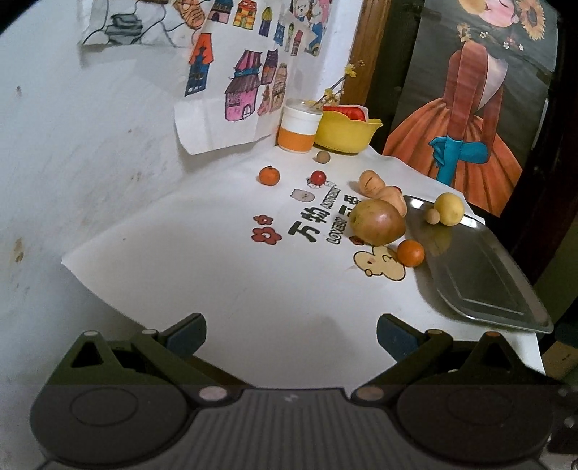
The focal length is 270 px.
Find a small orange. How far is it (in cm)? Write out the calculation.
Location: (410, 253)
Opposite edges: (410, 239), (410, 267)
Size in pixels = 267 − 239 = 28 px
True size ≈ 3.1 cm
Distance = focal length × true size / size in pixels = 270 × 3.1 / 28 = 29.9 cm
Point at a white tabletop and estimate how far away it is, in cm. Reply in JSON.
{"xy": [224, 289], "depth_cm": 20.1}
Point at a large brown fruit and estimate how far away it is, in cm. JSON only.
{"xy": [378, 221], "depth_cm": 27.4}
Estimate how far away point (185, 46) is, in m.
0.21
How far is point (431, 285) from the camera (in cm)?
26.2
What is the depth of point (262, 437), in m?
0.04
